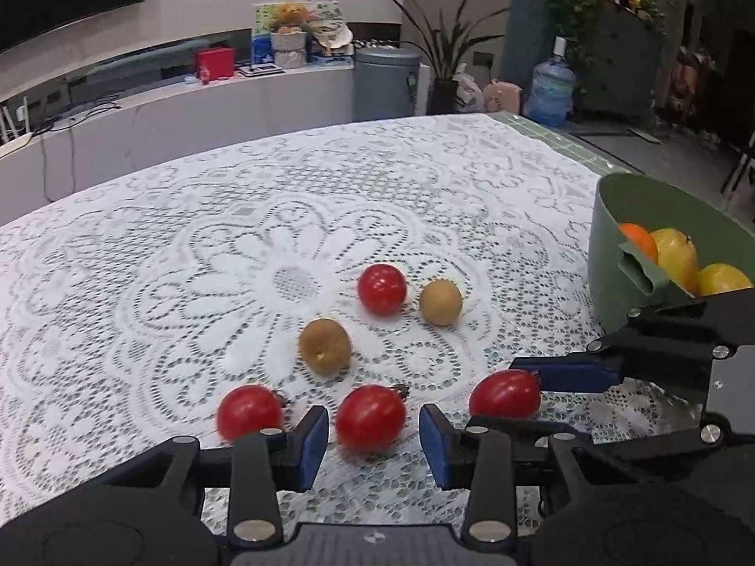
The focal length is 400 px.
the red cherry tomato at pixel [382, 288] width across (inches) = 1.1
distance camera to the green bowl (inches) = 7.4
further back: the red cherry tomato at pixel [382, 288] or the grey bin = grey bin
